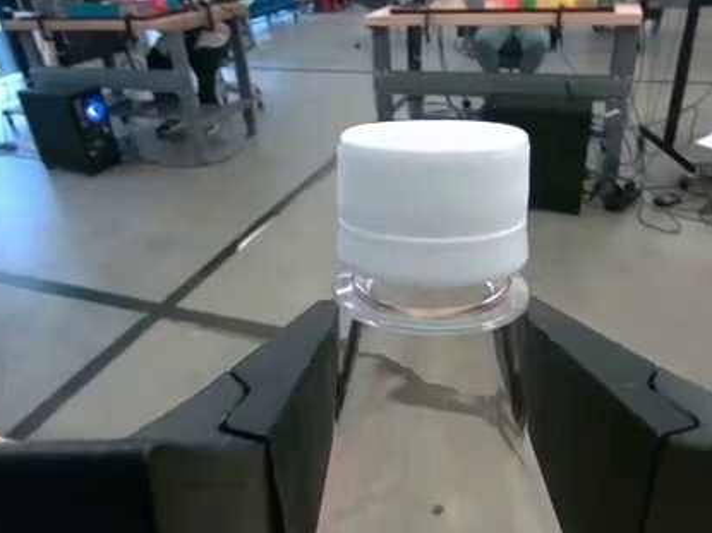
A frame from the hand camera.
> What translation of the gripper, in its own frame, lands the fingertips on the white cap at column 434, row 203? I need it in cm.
0.2 cm to the left, 2.7 cm up and 0.3 cm back from the fingertips.
